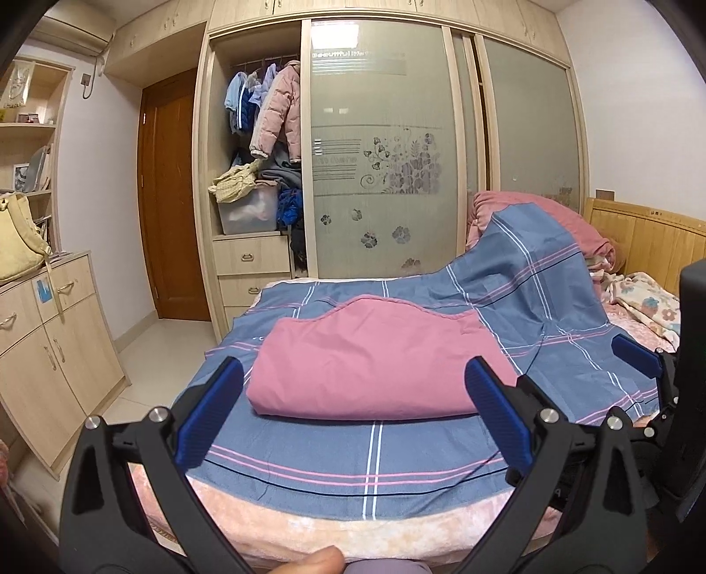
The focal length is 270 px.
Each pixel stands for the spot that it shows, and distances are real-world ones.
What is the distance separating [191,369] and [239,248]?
81.1 centimetres

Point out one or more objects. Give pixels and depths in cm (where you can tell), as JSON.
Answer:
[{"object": "pink garment", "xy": [375, 367], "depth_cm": 47.2}, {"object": "bed", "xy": [353, 526]}, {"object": "blue plaid sheet", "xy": [375, 459], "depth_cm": 35.5}]

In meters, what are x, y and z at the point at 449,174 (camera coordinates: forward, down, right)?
(1.256, -0.550, 0.493)

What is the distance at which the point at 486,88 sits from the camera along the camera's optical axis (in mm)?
1098

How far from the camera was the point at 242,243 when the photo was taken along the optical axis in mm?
1369

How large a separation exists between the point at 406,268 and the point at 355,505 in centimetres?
120.4

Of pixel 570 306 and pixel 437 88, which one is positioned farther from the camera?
pixel 437 88

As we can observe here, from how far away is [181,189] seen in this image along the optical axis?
1611 millimetres

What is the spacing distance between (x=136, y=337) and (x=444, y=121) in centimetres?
259.8

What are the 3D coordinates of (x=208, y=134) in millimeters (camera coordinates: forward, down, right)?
(1182, -811, -800)

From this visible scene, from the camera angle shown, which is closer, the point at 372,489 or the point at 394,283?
the point at 372,489

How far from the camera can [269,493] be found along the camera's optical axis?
11.35 inches

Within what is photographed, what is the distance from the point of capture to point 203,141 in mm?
1154

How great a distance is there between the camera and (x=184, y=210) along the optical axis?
1.659 meters

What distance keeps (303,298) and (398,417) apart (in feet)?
2.193

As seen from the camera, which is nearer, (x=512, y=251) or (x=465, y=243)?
(x=512, y=251)

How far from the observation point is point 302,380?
451 millimetres

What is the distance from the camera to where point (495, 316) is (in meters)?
0.833
